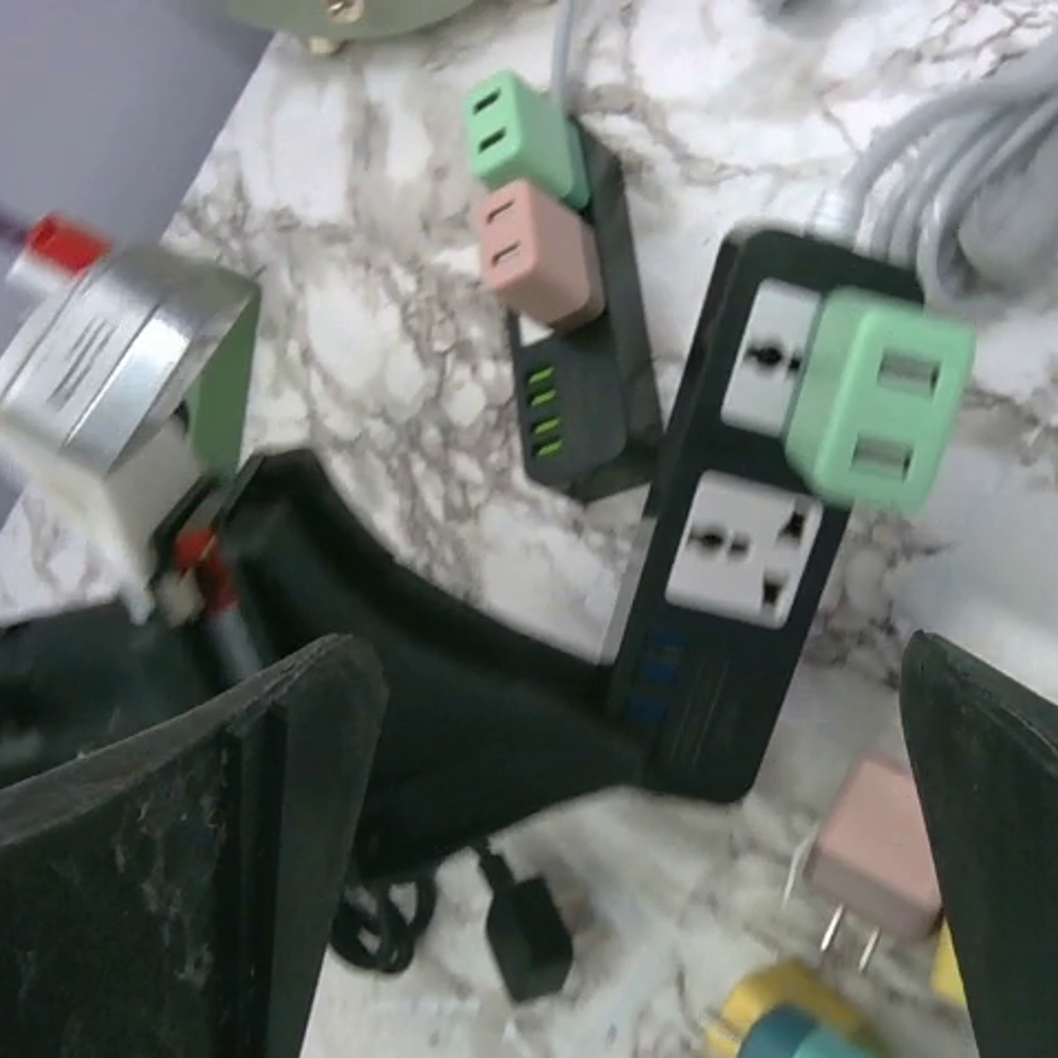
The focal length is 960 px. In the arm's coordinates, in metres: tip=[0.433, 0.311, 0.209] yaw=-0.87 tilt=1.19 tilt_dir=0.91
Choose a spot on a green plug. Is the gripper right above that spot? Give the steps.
Green plug: pixel (887, 369)
Spot straight below the gripper: (926, 730)
Offset right in the picture ~ 0.025 m, after correcting for the viewing angle (in raw pixels, the point is left of the landing spot)
Offset up in the picture ~ 0.072 m
Picture right, in the arm's axes = (cos(yaw), sin(yaw)) = (cos(-0.87), sin(-0.87)) = (0.645, -0.764)
Picture up, in the arm's axes = (-sin(yaw), cos(yaw)) = (0.764, 0.645)
Move = offset right * picture right + offset up * picture up = 0.025 * (0.645, -0.764) + 0.072 * (0.764, 0.645) = (0.071, 0.027) m
Goal = tip + move = (0.433, 0.311) + (0.071, 0.027) = (0.504, 0.338) m
Length of the move = sqrt(0.071**2 + 0.027**2) = 0.076 m
Lined up (within 0.02 m)? 0.076 >= 0.02, so no
